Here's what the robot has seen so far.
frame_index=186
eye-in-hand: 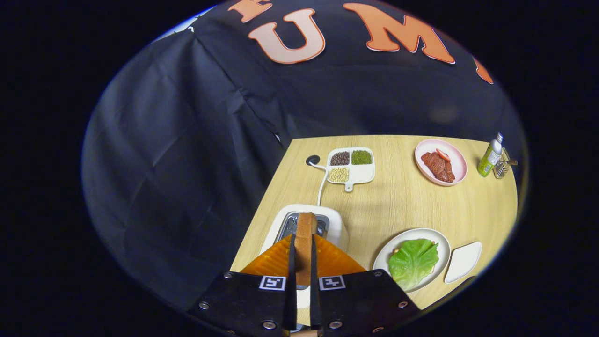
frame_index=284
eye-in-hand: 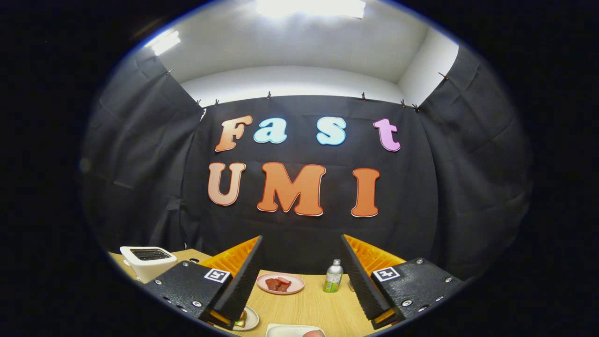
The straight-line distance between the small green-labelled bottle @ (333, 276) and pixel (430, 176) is 908 mm.
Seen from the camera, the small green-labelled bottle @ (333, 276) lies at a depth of 412 mm.
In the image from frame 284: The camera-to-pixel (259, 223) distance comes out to 789 mm.
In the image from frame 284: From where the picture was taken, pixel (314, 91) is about 1311 mm away.
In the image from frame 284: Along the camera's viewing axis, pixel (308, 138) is 937 mm out.
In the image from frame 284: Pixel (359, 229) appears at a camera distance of 733 mm.
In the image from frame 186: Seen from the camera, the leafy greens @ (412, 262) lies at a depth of 214 mm.
